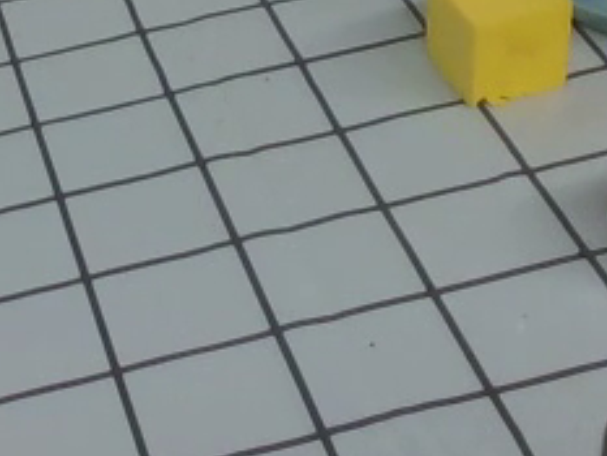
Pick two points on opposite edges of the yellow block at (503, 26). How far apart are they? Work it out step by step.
Real size ≈ 5.1 cm
Endpoints: (427, 44), (572, 10)
Apparent size = sqrt((572 - 427)^2 + (44 - 10)^2) = 149 px
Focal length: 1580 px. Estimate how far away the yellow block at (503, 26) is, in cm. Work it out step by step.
Distance = focal length * real size / apparent size = 1580 * 5.1 / 149 = 54.1 cm
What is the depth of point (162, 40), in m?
0.590
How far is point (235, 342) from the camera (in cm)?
46.4
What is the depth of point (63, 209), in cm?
51.9
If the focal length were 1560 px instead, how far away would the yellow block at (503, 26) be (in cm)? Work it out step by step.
Distance = focal length * real size / apparent size = 1560 * 5.1 / 149 = 53.4 cm
